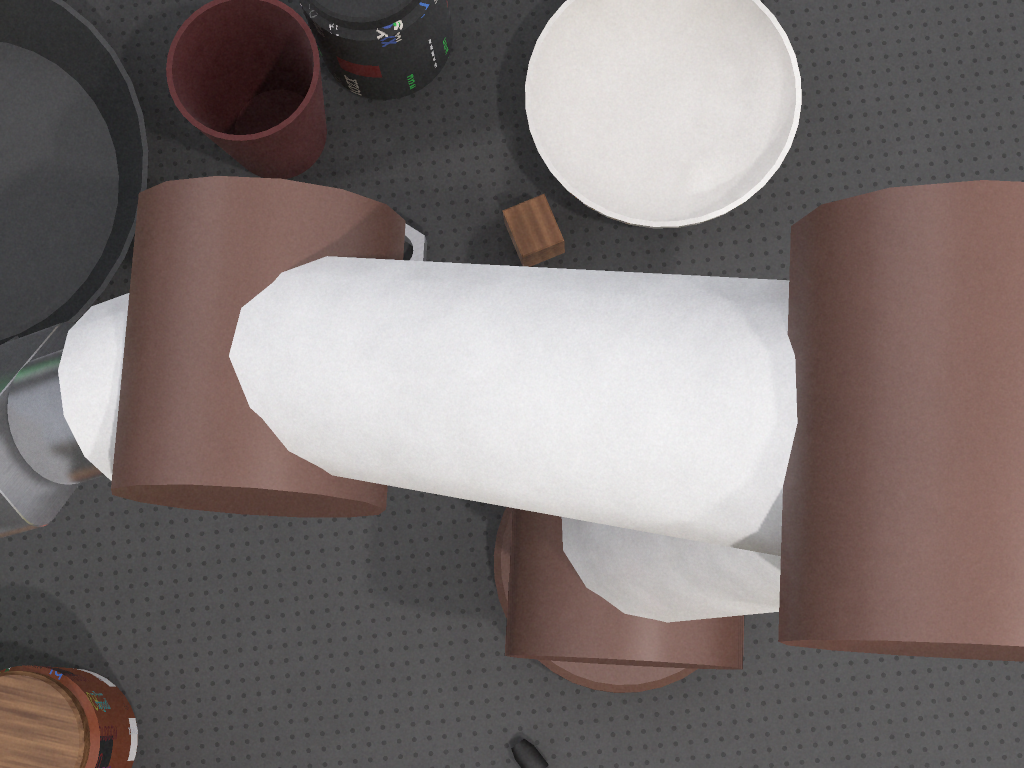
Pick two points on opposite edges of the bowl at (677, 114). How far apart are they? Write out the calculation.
Real size ≈ 15.0 cm
Endpoints: (527, 114), (799, 114)
Size in the image = 799 − 527 = 272 px
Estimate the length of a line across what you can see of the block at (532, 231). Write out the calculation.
Real size ≈ 2.6 cm
Endpoints: (512, 240), (556, 222)
Size in the image = √((556 − 512)² + (240 − 222)²) = 48 px
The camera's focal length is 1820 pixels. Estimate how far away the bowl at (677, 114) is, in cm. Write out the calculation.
Distance = focal length × real size ÷ size in the image = 1820 × 15.0 ÷ 272 = 100.4 cm
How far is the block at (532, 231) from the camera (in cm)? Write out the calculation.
Distance = focal length × real size ÷ size in the image = 1820 × 2.6 ÷ 48 = 98.6 cm
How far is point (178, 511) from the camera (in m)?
1.020
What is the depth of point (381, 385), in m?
0.598
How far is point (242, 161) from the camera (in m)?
1.007
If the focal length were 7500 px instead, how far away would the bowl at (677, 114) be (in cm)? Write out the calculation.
Distance = focal length × real size ÷ size in the image = 7500 × 15.0 ÷ 272 = 413.6 cm
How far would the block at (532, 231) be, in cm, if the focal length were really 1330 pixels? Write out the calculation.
Distance = focal length × real size ÷ size in the image = 1330 × 2.6 ÷ 48 = 72.0 cm
